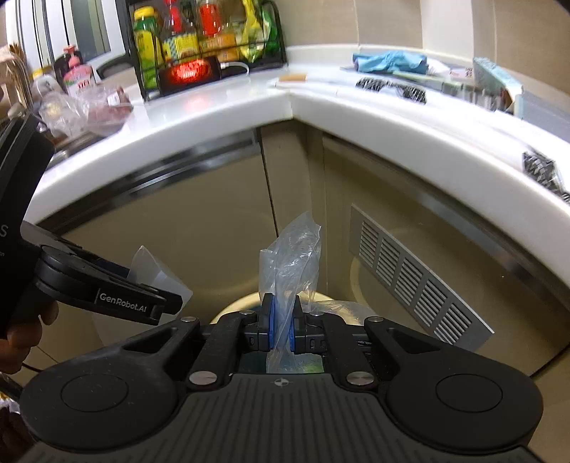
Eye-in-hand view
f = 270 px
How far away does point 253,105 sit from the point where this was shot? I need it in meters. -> 0.313 m
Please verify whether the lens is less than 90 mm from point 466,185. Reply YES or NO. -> NO
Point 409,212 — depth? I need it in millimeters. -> 245 mm
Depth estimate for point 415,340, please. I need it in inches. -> 2.9 in
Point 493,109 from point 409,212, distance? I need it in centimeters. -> 17.5 cm
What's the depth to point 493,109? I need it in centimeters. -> 21.0 cm
